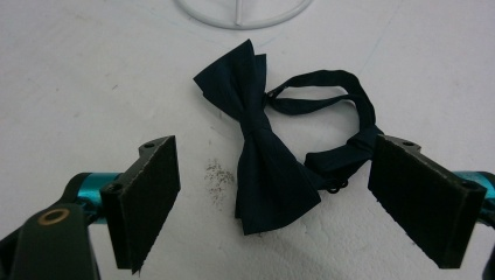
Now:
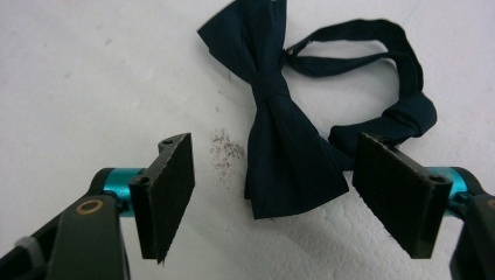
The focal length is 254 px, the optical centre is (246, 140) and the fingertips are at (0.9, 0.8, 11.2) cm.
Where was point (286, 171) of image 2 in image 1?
[270, 190]
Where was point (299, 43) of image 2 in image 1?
[277, 88]
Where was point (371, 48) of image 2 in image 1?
[335, 92]
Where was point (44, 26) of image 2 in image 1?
[58, 74]
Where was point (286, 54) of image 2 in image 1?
[267, 96]
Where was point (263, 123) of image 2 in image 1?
[250, 151]
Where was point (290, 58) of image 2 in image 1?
[270, 100]
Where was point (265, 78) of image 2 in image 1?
[251, 115]
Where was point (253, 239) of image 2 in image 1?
[244, 255]
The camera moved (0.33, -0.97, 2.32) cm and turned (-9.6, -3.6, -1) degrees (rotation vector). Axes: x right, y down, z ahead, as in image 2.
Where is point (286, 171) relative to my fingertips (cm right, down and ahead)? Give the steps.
Same point in image 1: (270, 190)
Lens distortion: small
Without the rotation = (270, 190) rotated by (9.6, 3.6, 1) degrees = (285, 148)
Parallax in y = 148 − 171 = -23 px
Pixels from centre = 148 − 140 = 8 px
Depth = (focal length × move down − pixels from centre × move ahead) / parallax = (254 × (-0.97) − 8 × 2.32) / (-23) = (-246.38 − 18.56) / (-23) = -264.94 / (-23) = 11.5 cm
Right of the camera = (x − centre x) × depth / focal length = (286 − 246) × 11.5 / 254 = 1.8 cm
Down from the camera = (y − centre y) × depth / focal length = (171 − 140) × 11.5 / 254 = 1.4 cm
From the fingertips = (right, down, depth) − fingertips = (1.8, 1.4, 11.5) − (0.9, 0.8, 11.2) = (0.9, 0.6, 0.3) cm
If I closed now, would that point be between the fingertips? yes
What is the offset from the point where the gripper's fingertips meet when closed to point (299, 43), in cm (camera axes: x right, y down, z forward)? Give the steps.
Same point in image 1: (277, 88)
Lens distortion: small
Without the rotation = (277, 88) rotated by (9.6, 3.6, 1) degrees = (297, 42)
Parallax in x = 297 − 299 = -2 px, too small to triangulate
Estimated depth ≈ 13.8 cm
Right of the camera = (x − centre x) × depth / focal length = (299 − 246) × 13.8 / 254 = 2.9 cm
Down from the camera = (y − centre y) × depth / focal length = (43 − 140) × 13.8 / 254 = -5.3 cm
From the fingertips = (right, down, depth) − fingertips = (2.9, -5.3, 13.8) − (0.9, 0.8, 11.2) = (2.0, -6.1, 2.6) cm
If I closed now, would that point be between the fingertips? no
